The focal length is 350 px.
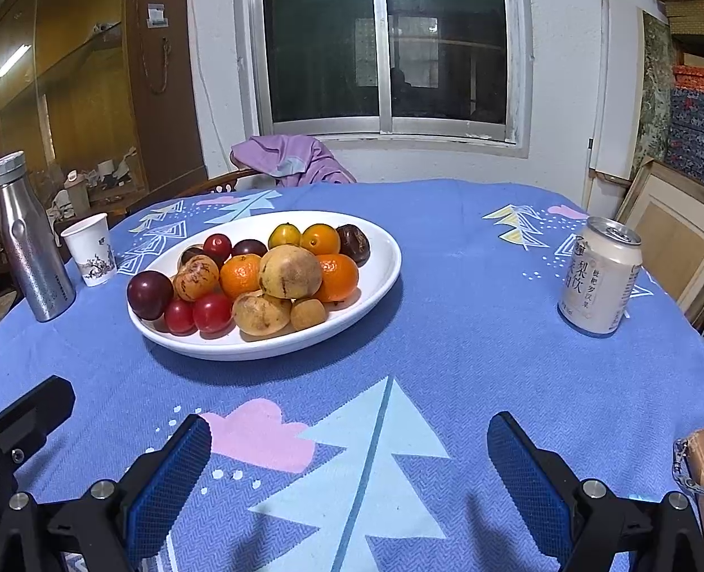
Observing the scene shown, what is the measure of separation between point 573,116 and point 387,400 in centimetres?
146.0

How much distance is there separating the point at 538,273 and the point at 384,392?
237mm

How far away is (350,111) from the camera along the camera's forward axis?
140.4cm

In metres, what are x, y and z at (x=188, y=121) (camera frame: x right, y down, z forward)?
(-0.702, -0.732, 1.268)

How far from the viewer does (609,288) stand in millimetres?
225

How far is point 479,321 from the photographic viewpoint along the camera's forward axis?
0.28m

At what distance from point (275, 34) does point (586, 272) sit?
1.62 metres

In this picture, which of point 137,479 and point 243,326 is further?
point 243,326

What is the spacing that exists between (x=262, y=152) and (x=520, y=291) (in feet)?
3.50

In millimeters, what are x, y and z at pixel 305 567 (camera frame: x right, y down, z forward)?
(-22, 132, 123)

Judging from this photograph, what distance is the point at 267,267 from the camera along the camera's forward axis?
234mm

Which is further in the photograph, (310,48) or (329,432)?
(310,48)

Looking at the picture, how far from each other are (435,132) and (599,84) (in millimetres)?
774

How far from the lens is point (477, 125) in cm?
130.6

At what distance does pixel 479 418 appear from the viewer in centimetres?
19.6

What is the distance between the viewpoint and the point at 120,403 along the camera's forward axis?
213 millimetres

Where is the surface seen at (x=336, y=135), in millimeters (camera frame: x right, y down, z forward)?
(-68, -664, 1425)

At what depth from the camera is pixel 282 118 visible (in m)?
1.47

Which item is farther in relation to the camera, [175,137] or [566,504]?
[175,137]

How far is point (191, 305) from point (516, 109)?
1.48m

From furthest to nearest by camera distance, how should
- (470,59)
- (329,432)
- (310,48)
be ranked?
(310,48) → (470,59) → (329,432)

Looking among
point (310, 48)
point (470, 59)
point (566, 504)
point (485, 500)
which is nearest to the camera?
point (566, 504)

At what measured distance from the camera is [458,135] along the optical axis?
134.2 cm
